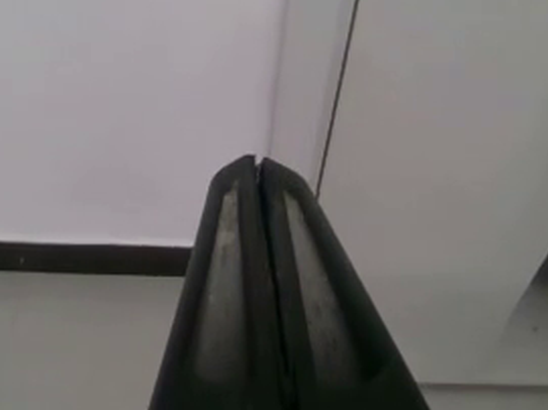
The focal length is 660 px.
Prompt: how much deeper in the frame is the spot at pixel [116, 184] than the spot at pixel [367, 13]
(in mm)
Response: 510 mm.

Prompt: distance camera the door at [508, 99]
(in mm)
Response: 547 mm.

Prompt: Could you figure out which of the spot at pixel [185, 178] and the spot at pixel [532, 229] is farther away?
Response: The spot at pixel [185, 178].

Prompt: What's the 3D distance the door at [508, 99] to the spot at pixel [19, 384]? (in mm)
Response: 790 mm.

